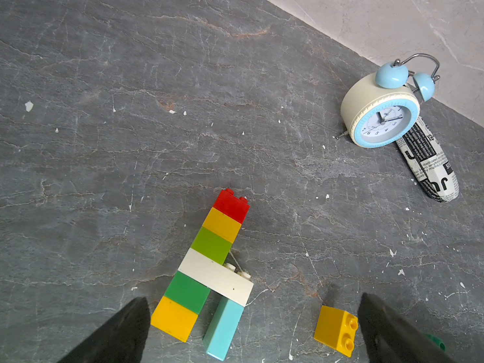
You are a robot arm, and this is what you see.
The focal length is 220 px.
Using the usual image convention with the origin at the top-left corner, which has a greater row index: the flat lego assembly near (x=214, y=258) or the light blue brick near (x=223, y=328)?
the light blue brick

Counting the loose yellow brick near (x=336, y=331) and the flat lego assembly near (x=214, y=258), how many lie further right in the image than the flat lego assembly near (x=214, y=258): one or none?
one

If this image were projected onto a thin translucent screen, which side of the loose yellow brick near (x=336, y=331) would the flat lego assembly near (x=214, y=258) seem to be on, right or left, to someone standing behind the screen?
right

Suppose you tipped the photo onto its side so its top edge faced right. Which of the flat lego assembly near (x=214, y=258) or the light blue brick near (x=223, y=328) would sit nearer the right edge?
the flat lego assembly

